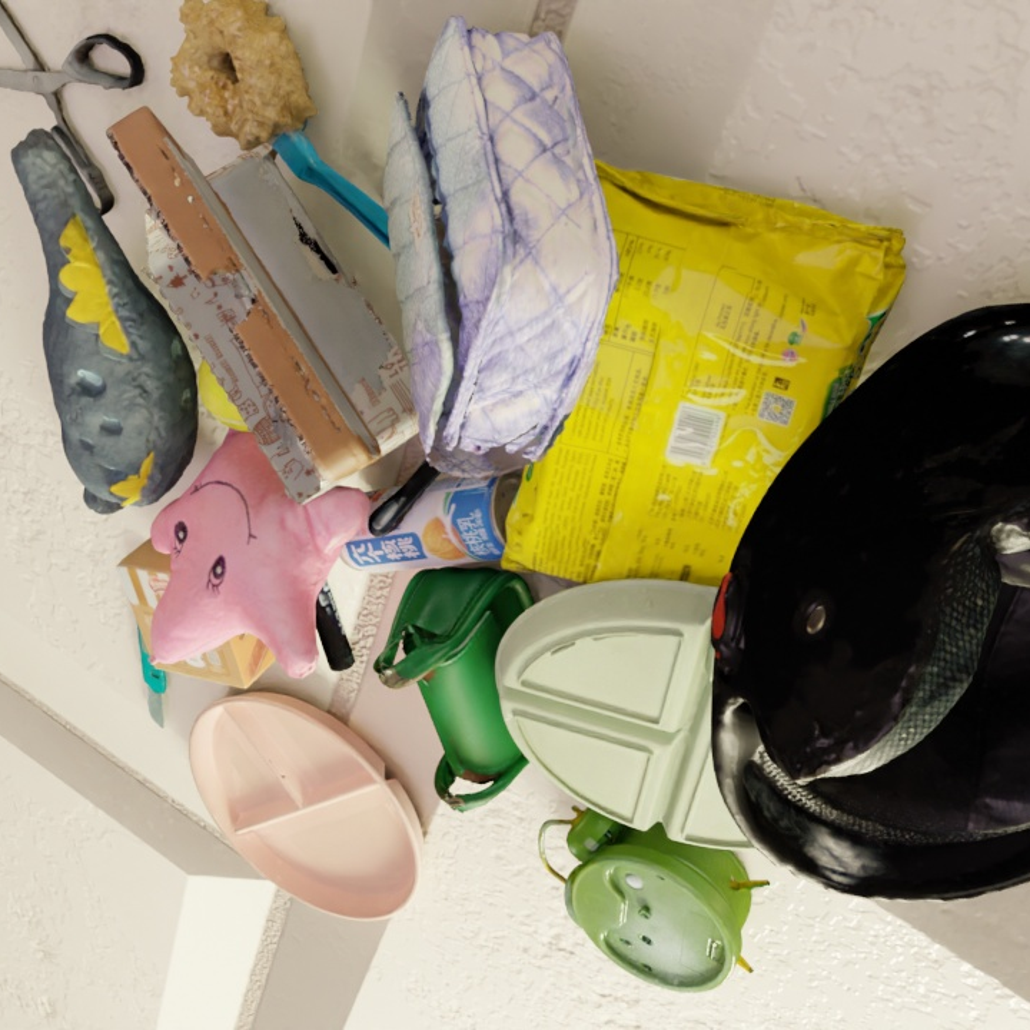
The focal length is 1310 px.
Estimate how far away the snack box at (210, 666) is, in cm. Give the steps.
Edge pixels: (119, 562), (252, 685)
Physical span: about 13.2 cm
Span in pixels = sqrt((252 - 119)^2 + (685 - 562)^2) = 181 px
Distance = focal length * physical span / span in pixels = 1310 * 13.2 / 181 = 95.5 cm
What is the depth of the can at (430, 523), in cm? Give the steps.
Edge pixels: (344, 547), (505, 541)
Physical span: about 10.0 cm
Span in pixels = sqrt((505 - 344)^2 + (547 - 541)^2) = 161 px
Distance = focal length * physical span / span in pixels = 1310 * 10.0 / 161 = 81.4 cm
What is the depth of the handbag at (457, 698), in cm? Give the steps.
Edge pixels: (462, 569), (452, 809)
Physical span: about 15.0 cm
Span in pixels = sqrt((462 - 452)^2 + (809 - 569)^2) = 240 px
Distance = focal length * physical span / span in pixels = 1310 * 15.0 / 240 = 81.9 cm
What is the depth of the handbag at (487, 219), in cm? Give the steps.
Edge pixels: (458, 17), (513, 470)
Physical span: about 21.2 cm
Span in pixels = sqrt((513 - 458)^2 + (470 - 17)^2) = 456 px
Distance = focal length * physical span / span in pixels = 1310 * 21.2 / 456 = 60.9 cm
